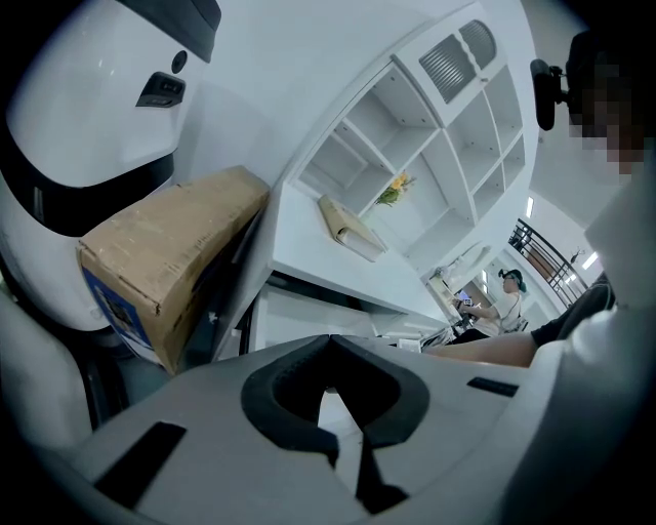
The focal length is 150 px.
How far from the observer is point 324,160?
0.621 metres

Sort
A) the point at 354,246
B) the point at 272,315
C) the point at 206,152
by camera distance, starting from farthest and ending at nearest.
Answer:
1. the point at 206,152
2. the point at 354,246
3. the point at 272,315

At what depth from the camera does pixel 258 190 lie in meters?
0.503

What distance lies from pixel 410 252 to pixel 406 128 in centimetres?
85.6

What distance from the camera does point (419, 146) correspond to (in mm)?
439

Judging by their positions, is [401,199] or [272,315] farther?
[401,199]

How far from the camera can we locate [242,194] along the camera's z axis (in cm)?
40.6

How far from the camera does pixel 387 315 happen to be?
45.4 cm

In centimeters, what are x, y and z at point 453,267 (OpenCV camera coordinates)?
(142.9, 6.2, 151.0)

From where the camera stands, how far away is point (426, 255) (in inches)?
40.21

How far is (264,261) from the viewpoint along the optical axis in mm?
198

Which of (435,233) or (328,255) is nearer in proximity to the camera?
(328,255)

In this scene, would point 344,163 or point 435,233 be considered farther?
point 435,233

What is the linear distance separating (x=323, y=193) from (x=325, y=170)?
0.109 meters

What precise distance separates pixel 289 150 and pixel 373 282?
622mm

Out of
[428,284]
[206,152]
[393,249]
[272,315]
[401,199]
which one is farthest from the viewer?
[428,284]

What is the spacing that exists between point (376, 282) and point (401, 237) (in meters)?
0.845

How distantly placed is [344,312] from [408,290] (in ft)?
0.853

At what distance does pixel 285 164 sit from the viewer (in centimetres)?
59.2

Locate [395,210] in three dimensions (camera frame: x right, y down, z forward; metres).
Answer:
(0.407, -0.318, 0.897)

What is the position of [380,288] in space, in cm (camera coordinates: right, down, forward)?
(11.7, 6.2, 34.3)

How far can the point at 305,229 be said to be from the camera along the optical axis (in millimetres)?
299

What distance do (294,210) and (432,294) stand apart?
5.631 ft
